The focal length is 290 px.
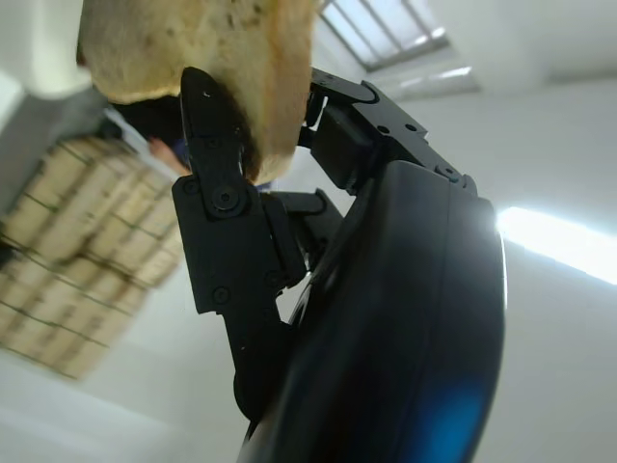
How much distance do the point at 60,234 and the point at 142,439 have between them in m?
2.278

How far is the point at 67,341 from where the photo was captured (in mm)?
2863

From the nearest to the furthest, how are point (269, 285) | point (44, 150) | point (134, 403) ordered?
point (269, 285), point (44, 150), point (134, 403)

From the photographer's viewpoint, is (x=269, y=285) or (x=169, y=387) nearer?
(x=269, y=285)

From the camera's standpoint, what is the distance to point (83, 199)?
2.514 m

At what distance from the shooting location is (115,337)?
9.815 ft

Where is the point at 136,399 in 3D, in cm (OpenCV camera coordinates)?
(-178.3, 186.6, 313.1)

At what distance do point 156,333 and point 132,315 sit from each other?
1.591 feet

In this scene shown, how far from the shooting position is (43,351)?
9.277ft

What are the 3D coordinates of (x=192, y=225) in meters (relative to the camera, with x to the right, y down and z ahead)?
(-0.029, -0.001, 0.079)

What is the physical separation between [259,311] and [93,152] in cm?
306.7

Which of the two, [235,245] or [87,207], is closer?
[235,245]

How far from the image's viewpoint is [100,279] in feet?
9.164

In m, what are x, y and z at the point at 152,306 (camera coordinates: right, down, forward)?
(-1.651, 0.875, 3.242)

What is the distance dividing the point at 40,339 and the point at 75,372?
20.22 inches

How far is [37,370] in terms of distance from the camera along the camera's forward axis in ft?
9.364

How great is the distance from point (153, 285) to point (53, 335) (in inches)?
40.81

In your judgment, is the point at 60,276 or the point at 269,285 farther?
the point at 60,276

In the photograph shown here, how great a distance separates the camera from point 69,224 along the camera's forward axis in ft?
8.332

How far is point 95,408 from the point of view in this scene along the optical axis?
294.1 cm

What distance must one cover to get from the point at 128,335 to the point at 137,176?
1841mm

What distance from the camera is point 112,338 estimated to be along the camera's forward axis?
9.780 feet

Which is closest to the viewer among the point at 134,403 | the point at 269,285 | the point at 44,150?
the point at 269,285
